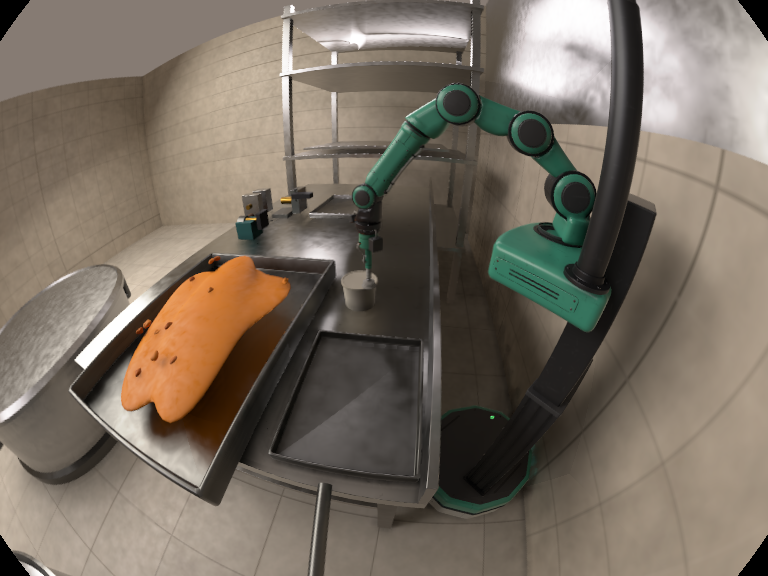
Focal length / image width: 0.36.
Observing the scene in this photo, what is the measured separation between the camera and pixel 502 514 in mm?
937

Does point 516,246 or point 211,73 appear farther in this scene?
point 211,73

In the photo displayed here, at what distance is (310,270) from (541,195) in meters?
1.323

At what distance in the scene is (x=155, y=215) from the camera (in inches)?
174.37

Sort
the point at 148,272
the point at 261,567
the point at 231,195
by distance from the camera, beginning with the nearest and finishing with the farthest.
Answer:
1. the point at 261,567
2. the point at 148,272
3. the point at 231,195

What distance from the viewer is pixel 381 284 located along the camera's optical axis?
43.45 inches

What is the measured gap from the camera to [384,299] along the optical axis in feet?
3.332

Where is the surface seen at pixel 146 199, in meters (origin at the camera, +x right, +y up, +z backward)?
(-5.037, 1.877, -4.078)

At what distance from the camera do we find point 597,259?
0.329 m

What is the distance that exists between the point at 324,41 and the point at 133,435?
3223mm

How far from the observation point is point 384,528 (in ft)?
3.040

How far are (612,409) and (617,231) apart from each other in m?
0.690

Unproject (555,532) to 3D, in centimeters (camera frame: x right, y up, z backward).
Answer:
(68.5, -97.7, -62.8)

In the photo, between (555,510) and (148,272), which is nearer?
(555,510)

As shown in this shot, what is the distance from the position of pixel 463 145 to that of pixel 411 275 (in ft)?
9.842

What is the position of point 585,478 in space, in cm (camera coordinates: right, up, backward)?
(71.2, -67.3, -61.8)

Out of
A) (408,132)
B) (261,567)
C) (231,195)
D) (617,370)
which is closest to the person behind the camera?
(408,132)

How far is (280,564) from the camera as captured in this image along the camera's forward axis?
71.5 cm

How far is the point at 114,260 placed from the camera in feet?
10.829

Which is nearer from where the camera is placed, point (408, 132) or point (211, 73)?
point (408, 132)

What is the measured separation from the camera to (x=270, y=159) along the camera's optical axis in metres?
3.745

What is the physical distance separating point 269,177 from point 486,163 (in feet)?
10.624

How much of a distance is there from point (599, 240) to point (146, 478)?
2.147 m
